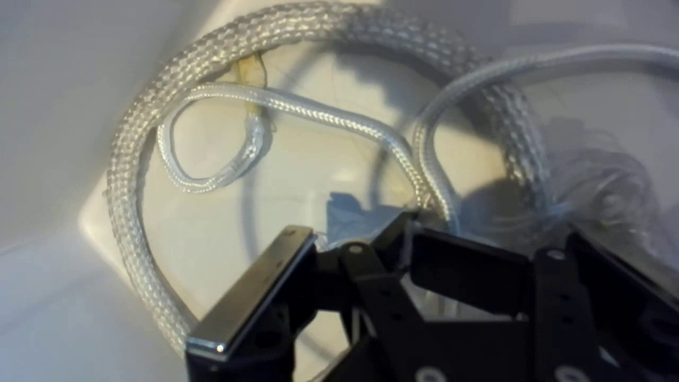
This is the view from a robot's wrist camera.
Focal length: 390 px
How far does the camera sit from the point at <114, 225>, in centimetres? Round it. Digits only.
22

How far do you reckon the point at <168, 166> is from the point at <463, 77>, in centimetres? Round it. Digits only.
15

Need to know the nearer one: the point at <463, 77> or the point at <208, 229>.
point at <463, 77>

